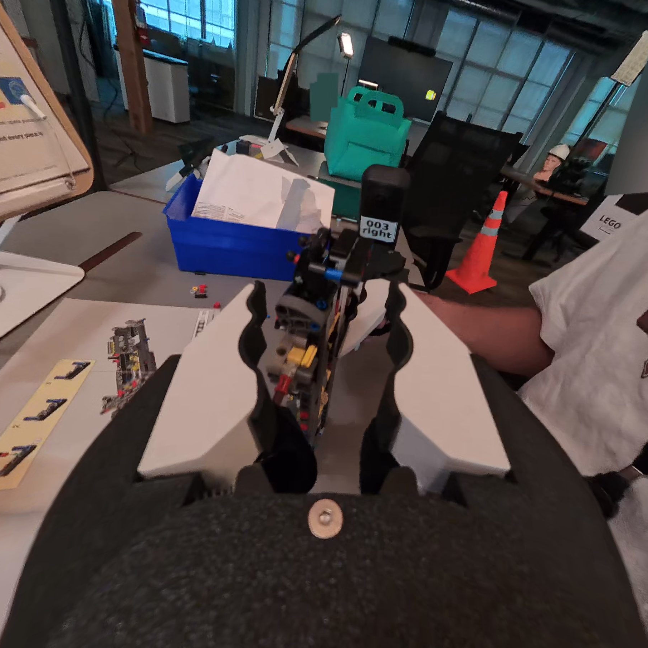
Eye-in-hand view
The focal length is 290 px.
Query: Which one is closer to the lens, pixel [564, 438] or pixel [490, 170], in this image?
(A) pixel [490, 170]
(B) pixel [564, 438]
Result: B
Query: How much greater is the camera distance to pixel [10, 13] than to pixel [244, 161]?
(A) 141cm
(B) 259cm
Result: B
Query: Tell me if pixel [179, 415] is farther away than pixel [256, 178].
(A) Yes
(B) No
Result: B
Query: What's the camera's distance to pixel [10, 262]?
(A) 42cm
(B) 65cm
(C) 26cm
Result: A
